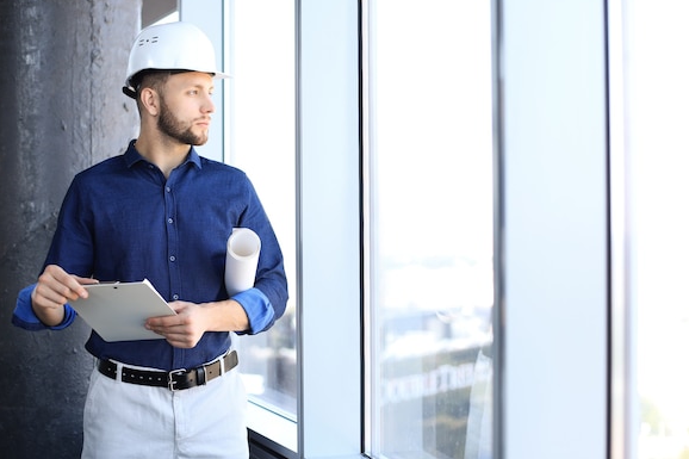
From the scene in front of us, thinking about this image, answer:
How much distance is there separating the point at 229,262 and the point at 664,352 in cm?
102

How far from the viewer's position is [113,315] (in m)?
1.75

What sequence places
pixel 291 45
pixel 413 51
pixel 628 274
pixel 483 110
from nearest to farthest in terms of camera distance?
pixel 628 274 < pixel 483 110 < pixel 413 51 < pixel 291 45

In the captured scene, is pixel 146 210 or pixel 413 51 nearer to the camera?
pixel 146 210

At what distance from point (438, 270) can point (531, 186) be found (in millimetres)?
684

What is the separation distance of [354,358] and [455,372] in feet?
1.97

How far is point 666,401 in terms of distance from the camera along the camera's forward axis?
1.44m

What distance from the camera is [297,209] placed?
255 cm

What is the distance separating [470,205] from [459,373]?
0.46m

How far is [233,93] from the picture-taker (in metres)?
3.39

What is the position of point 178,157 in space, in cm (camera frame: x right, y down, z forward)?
(-46, -20, 206)

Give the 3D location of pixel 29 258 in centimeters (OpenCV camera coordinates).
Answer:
(-117, 11, 276)

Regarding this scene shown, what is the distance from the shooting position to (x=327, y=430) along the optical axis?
254cm

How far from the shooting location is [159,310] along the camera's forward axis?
5.63 feet

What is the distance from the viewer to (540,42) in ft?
4.98

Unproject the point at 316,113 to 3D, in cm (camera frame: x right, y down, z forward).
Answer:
(-10, -40, 255)

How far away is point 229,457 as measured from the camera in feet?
6.61

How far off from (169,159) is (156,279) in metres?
0.34

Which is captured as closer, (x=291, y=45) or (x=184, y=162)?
(x=184, y=162)

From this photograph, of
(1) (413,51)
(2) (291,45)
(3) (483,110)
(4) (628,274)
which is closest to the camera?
(4) (628,274)

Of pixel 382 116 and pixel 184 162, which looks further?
pixel 382 116

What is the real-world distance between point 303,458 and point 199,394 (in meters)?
0.72

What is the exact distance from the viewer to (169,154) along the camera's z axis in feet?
6.71
